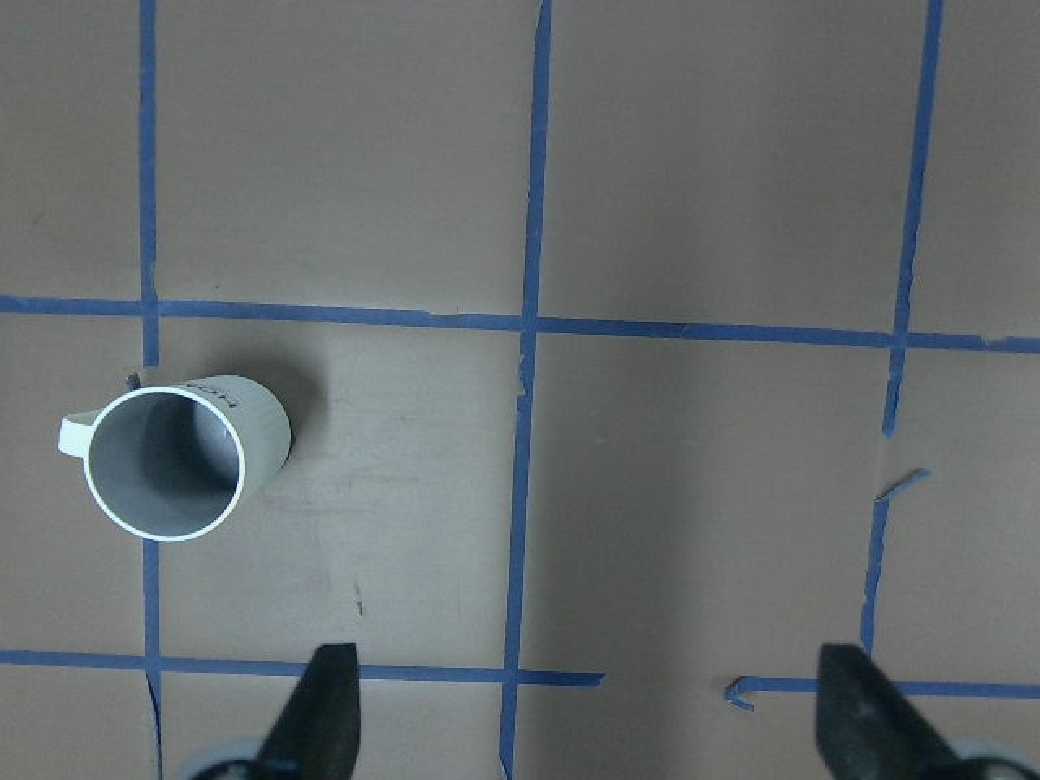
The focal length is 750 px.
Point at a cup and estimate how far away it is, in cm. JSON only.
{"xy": [171, 454], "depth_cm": 47.8}
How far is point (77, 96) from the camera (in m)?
0.460
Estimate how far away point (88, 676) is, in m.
0.507
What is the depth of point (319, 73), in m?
0.461
